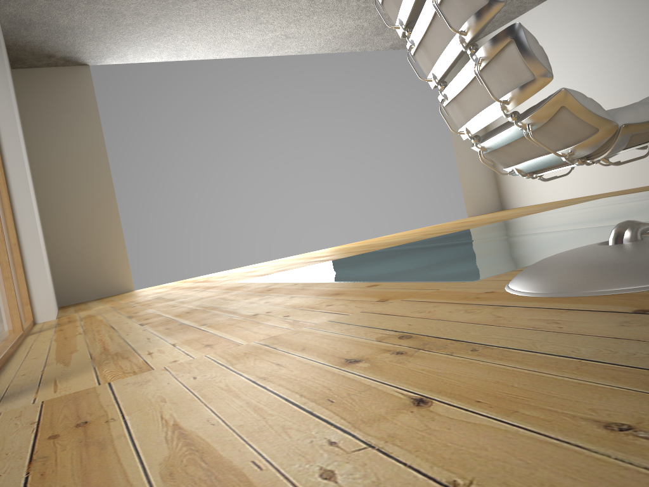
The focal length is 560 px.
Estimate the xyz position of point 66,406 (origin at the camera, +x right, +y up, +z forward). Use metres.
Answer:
(-0.48, -0.33, 1.04)

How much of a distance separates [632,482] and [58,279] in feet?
19.8

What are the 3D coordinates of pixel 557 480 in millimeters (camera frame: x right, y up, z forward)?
(178, -195, 430)

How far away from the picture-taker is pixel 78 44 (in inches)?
213

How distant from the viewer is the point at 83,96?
5937 mm

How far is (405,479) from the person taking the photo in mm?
484

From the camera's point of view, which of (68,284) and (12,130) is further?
(68,284)

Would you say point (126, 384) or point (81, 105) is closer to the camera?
point (126, 384)

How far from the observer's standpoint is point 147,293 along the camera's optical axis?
4824 mm

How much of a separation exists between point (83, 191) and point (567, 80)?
5.73 metres

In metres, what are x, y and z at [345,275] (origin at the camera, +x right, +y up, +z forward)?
(0.10, -0.23, 2.61)

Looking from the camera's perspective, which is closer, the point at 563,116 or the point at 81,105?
the point at 563,116

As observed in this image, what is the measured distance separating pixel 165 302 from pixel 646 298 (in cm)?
271

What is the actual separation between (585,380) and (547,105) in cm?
56

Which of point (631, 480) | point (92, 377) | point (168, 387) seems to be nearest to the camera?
point (631, 480)

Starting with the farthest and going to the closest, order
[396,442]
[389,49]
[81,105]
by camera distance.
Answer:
[389,49] > [81,105] > [396,442]

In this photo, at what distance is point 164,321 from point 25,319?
5.39 feet

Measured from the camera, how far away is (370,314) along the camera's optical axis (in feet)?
4.53

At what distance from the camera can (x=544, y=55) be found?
1008 millimetres

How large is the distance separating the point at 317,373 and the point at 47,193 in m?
5.59

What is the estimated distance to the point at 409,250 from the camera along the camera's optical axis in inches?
137

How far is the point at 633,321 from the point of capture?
833 mm

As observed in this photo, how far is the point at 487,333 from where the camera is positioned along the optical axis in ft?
3.09
